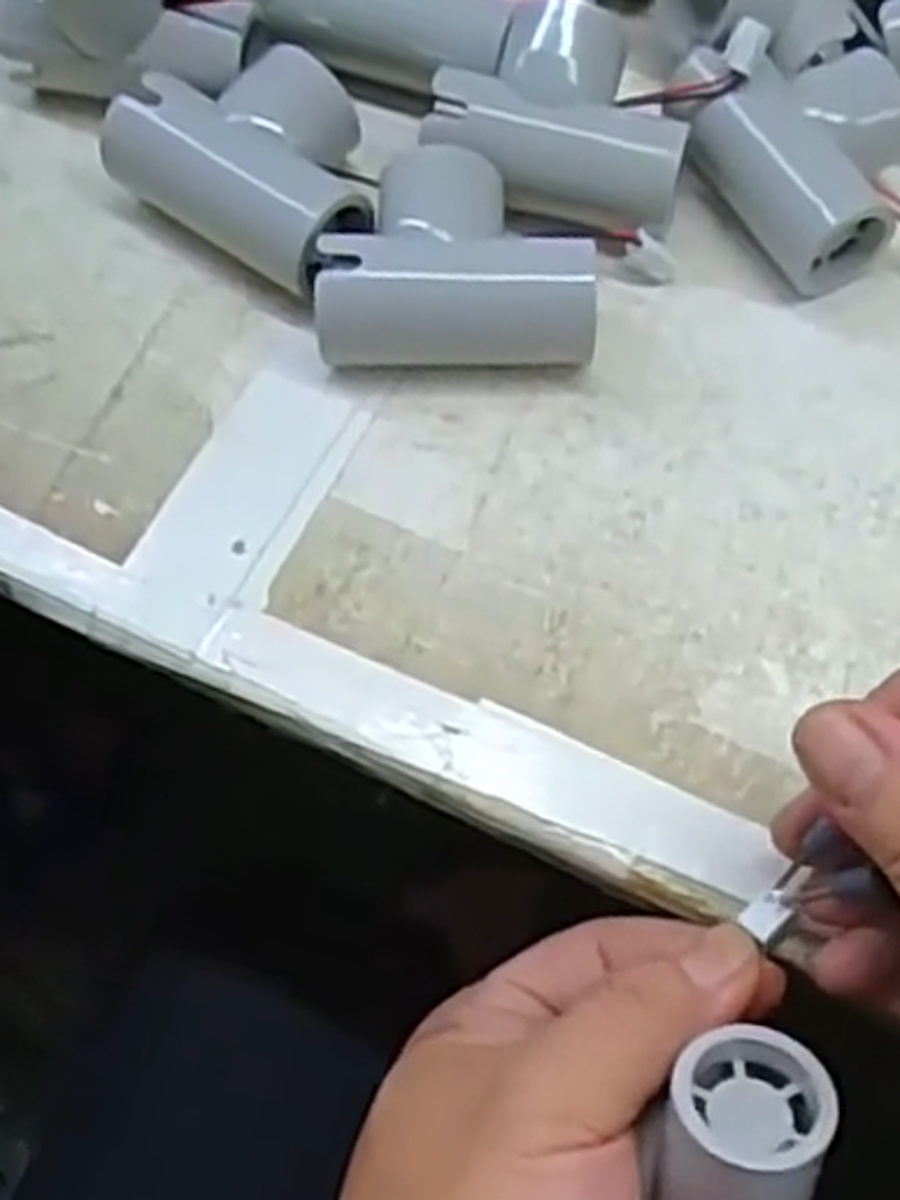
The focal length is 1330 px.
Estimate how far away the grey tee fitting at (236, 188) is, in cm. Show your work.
Opposite edges: (141, 76), (373, 221)
Real size ≈ 7.8 cm
Size in the image = √((373 − 141)² + (221 − 76)²) = 274 px
Distance from the camera = focal length × real size / size in the image = 1330 × 7.8 / 274 = 37.9 cm
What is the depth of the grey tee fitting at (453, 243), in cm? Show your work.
Opposite edges: (315, 251), (596, 251)
Real size ≈ 7.8 cm
Size in the image = 596 − 315 = 281 px
Distance from the camera = focal length × real size / size in the image = 1330 × 7.8 / 281 = 36.9 cm
